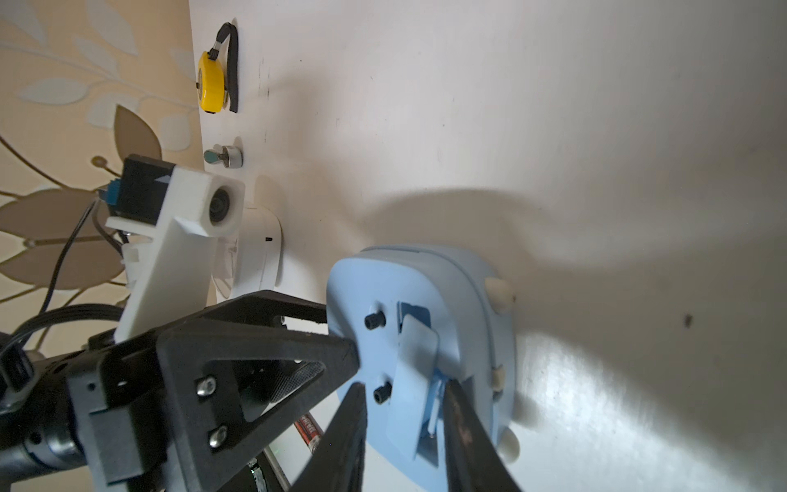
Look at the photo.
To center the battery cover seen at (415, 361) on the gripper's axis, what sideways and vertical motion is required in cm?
0.5 cm to the right and 0.6 cm up
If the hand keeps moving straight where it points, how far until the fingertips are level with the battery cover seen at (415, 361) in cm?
1.0 cm
